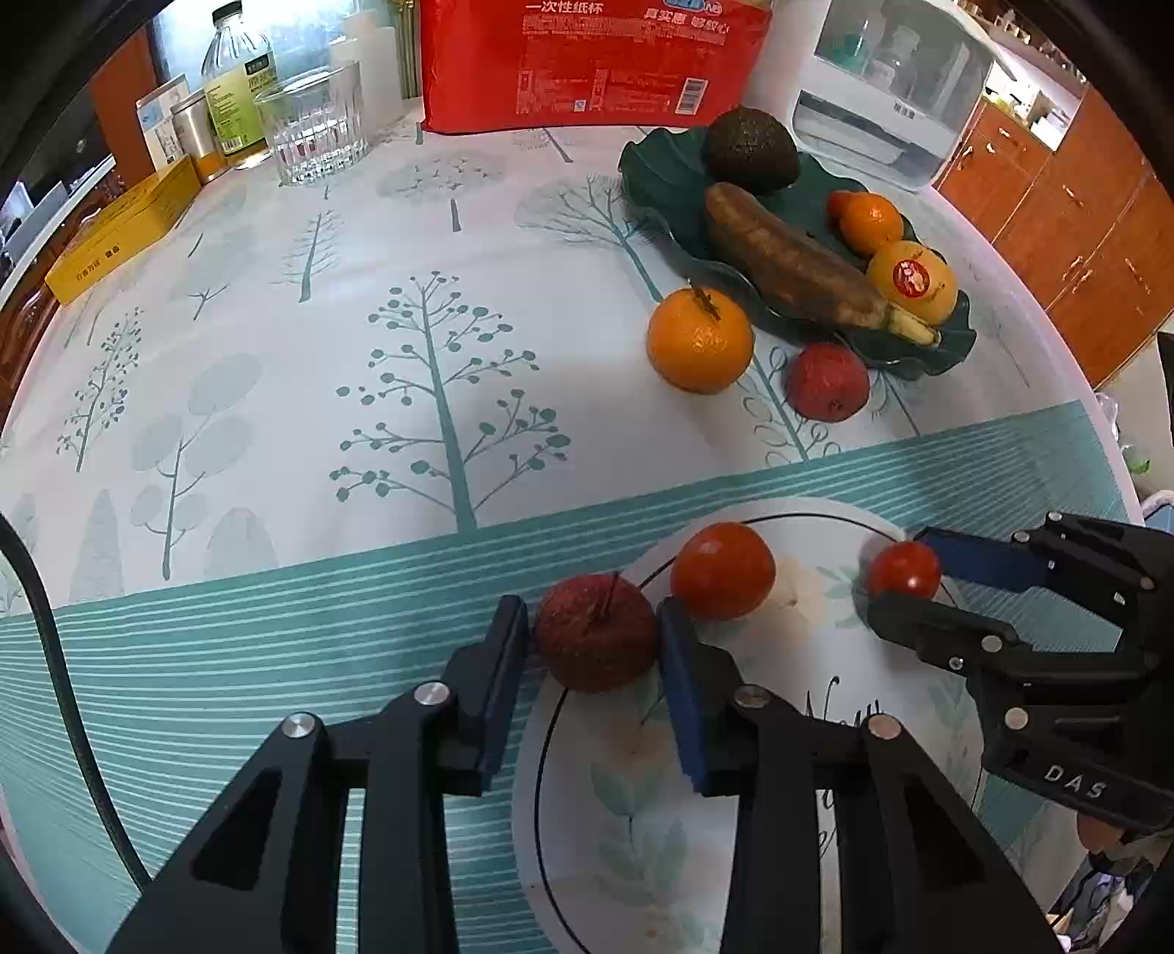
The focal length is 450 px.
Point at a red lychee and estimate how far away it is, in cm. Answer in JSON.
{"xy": [596, 630], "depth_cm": 10.4}
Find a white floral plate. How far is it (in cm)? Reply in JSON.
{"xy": [807, 543], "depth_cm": 14.8}
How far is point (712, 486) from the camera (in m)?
0.15
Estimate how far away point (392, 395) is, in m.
0.16
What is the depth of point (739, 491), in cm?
15.3
